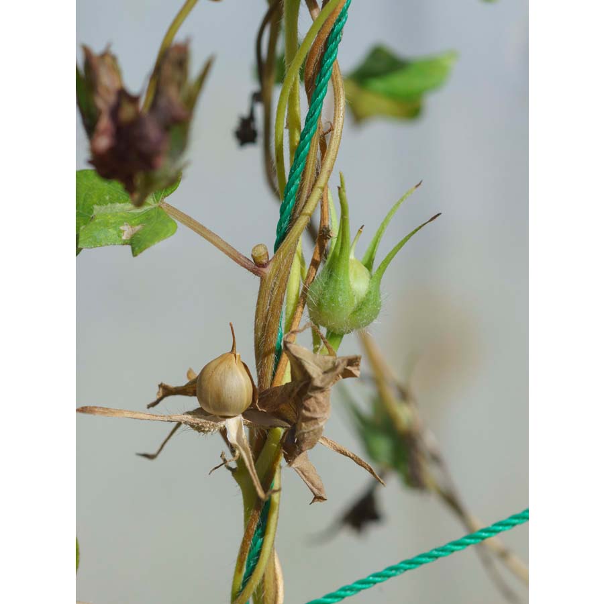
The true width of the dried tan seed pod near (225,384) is 1.0 centimeters.
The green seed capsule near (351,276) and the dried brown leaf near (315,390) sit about 2.9 centimeters from each other.
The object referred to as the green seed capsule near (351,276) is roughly 3.2 centimeters long.
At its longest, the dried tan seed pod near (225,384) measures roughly 1.6 centimeters.
